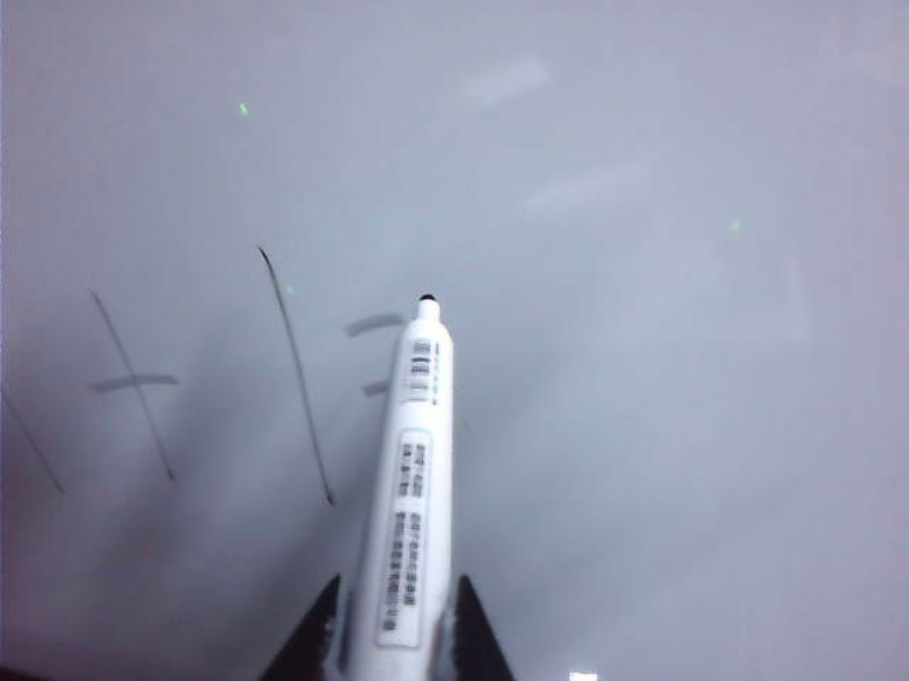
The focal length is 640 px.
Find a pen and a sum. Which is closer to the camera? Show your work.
Pen: at (409, 495), depth: about 10.7 cm
Sum: at (138, 380), depth: about 31.3 cm
Compare the depths: 10.7 < 31.3
Closer to the camera: pen
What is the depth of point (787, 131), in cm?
16.9
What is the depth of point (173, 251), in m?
0.268
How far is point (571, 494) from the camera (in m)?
0.244
